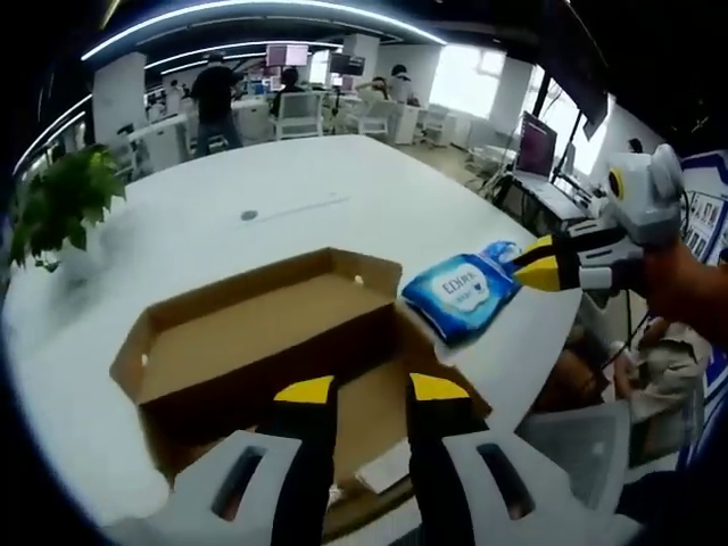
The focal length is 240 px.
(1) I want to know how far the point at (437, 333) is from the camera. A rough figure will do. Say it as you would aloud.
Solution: Three hundred twenty-nine millimetres
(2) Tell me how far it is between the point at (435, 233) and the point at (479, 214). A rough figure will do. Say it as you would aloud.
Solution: Two hundred twenty-seven millimetres
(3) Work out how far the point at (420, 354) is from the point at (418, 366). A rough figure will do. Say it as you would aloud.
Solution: Twenty millimetres
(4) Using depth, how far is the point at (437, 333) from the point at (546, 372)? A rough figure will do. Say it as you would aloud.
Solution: Two hundred fourteen millimetres
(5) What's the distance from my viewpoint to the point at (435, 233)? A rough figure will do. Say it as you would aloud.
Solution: Five hundred eighteen millimetres
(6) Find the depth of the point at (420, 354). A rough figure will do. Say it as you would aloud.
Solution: Two hundred thirty-seven millimetres
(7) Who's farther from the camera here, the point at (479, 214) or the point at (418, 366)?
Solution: The point at (479, 214)
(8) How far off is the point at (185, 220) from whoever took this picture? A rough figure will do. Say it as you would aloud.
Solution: Four hundred twenty-eight millimetres
